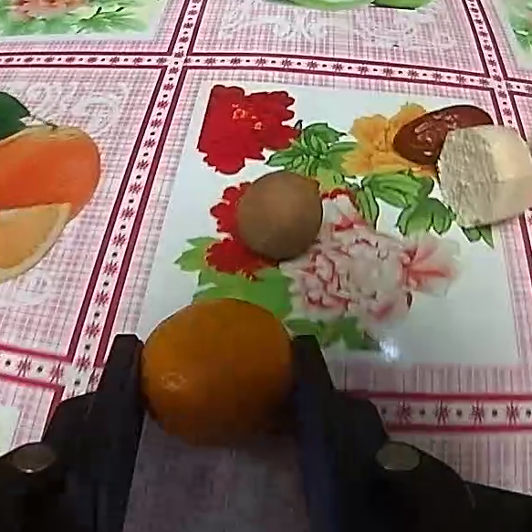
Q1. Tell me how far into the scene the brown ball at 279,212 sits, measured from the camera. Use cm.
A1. 12.9

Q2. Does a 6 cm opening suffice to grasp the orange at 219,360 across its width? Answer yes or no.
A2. yes

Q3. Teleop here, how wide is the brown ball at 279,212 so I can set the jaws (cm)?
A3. 2.0

